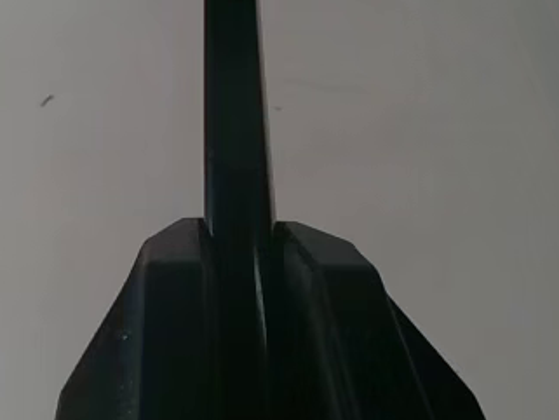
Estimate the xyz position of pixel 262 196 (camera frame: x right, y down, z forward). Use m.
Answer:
(-0.003, -0.002, 0.094)

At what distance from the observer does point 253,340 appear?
82 mm

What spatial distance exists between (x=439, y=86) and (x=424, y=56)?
0.50 inches

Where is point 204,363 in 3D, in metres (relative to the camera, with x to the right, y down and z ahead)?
(-0.007, 0.014, 0.064)

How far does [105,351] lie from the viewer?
69 mm

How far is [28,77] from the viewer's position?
10.00 inches

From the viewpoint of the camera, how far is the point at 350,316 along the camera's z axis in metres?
0.07

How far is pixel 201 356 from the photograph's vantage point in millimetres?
64

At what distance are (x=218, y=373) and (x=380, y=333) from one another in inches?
0.66

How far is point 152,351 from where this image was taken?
2.53 inches

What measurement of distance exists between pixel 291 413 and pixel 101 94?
7.17 inches

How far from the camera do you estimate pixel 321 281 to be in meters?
0.07

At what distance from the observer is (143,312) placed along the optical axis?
6.8 centimetres

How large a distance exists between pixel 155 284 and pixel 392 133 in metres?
0.14

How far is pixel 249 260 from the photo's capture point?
88mm

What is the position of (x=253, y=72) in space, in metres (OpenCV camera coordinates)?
(-0.004, -0.021, 0.105)
